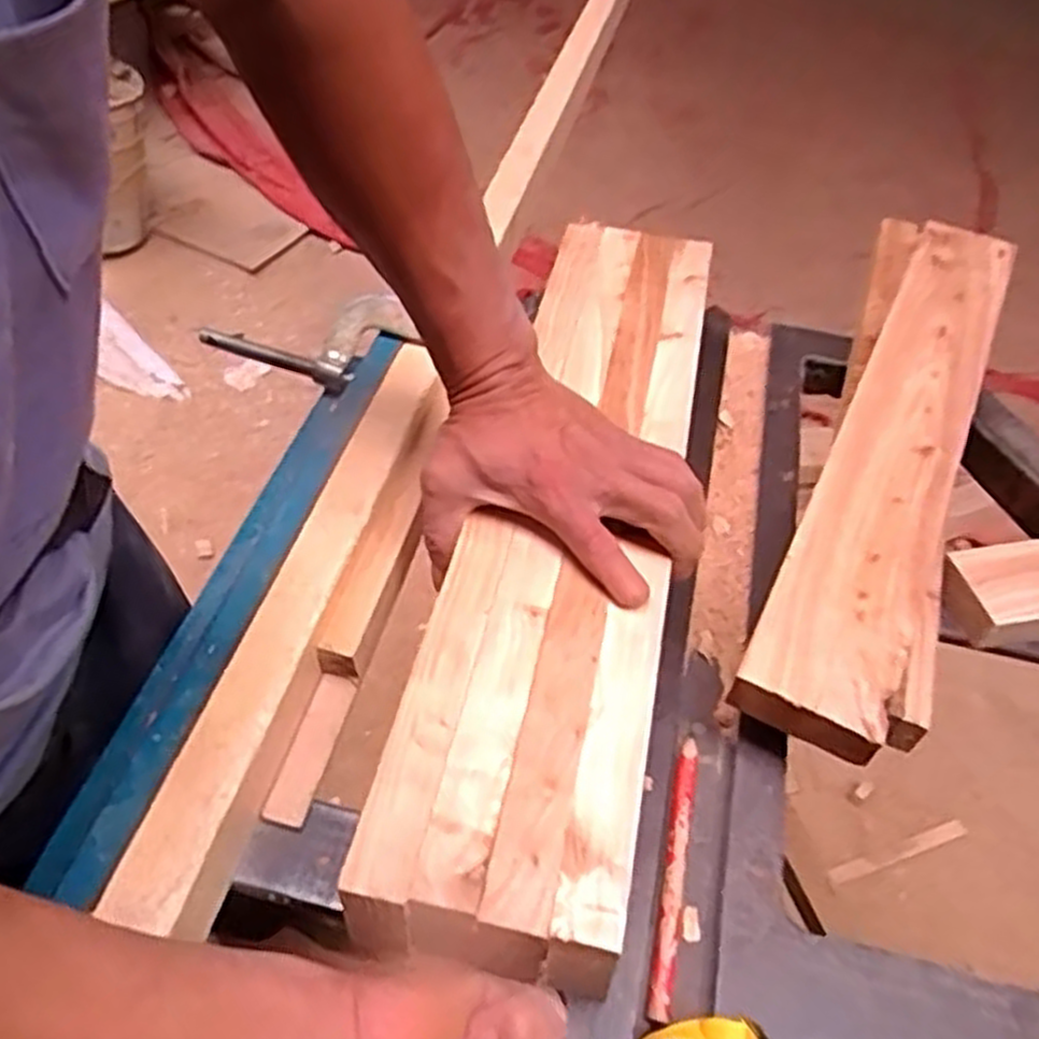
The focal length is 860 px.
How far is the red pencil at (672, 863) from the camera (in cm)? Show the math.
Opposite edges: (690, 738), (657, 1023)
Real size across the view ≈ 14.5 cm
Size in the image = √((690 - 657)² + (1023 - 738)²) = 287 px
Depth = focal length · real size / size in the image = 860 · 14.5 / 287 = 43.4 cm
